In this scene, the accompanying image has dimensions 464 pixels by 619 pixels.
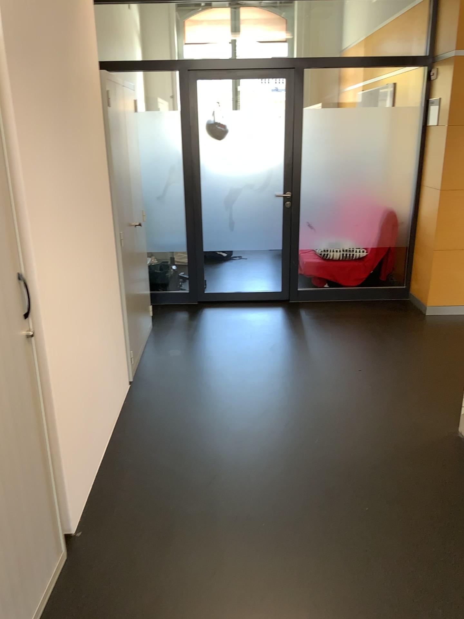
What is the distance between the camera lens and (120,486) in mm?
2400

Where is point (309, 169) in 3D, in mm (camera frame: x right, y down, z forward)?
(705, -1200, 4637)

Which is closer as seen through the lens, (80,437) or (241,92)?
(80,437)

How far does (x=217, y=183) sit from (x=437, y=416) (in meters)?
2.79

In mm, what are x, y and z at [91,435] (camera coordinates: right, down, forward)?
(-668, 636, 2473)

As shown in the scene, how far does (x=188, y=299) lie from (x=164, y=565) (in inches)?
120

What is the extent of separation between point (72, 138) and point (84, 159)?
0.65ft

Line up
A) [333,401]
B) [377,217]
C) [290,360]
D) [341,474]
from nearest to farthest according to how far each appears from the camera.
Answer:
1. [341,474]
2. [333,401]
3. [290,360]
4. [377,217]

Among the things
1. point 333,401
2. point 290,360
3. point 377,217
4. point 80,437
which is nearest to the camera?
point 80,437

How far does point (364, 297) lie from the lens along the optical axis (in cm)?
486

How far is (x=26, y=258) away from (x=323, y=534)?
1563mm

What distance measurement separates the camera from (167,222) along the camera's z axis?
4.78 meters

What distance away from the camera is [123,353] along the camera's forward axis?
325 centimetres

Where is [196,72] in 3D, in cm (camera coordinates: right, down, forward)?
(-30, -196, 439)

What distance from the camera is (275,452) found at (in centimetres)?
265

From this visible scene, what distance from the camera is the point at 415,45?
432 cm

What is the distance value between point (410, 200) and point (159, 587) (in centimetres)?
390

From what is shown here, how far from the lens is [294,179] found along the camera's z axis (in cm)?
464

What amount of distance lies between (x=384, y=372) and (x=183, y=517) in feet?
6.05

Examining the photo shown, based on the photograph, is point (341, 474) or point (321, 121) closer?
point (341, 474)

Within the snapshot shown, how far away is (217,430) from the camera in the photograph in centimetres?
284

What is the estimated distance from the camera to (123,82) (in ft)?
12.2

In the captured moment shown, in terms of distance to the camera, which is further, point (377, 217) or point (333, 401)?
point (377, 217)
